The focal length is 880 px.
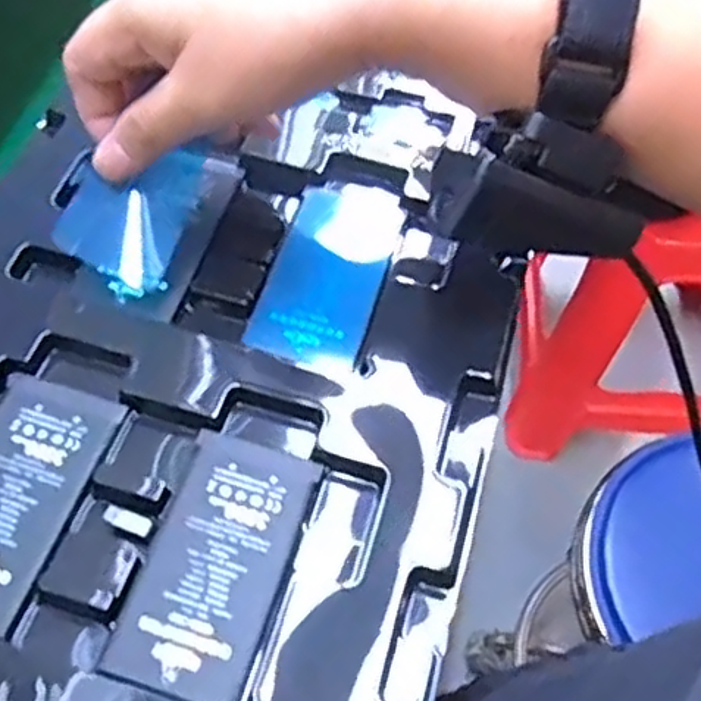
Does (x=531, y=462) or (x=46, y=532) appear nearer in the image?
(x=46, y=532)

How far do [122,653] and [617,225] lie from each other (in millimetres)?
213

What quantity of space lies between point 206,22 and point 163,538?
0.552ft

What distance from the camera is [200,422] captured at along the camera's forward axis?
31.1 cm

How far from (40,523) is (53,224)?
0.130m

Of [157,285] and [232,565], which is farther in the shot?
[157,285]

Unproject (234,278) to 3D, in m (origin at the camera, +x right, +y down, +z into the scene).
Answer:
(-0.046, -0.029, 0.347)

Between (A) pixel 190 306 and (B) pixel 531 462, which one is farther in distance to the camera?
(B) pixel 531 462

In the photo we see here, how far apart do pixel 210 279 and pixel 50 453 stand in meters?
0.092

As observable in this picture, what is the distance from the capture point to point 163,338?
32.7 cm

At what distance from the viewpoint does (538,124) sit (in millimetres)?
281

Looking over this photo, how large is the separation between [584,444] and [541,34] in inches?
48.24

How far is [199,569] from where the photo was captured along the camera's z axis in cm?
28.0

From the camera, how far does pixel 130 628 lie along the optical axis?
269 millimetres

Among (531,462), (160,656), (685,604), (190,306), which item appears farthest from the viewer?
(531,462)

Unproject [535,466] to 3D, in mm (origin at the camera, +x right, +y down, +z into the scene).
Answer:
(304, 190, 1461)

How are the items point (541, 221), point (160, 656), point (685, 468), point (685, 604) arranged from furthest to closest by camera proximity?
point (685, 468), point (685, 604), point (541, 221), point (160, 656)

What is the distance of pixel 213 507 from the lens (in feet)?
0.961

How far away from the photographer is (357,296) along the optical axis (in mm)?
346

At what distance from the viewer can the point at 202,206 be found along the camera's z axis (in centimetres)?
36.6

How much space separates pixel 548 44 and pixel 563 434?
45.69 inches

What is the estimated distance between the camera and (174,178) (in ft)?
1.221

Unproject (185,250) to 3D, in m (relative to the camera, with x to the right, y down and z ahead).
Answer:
(-0.067, -0.041, 0.354)
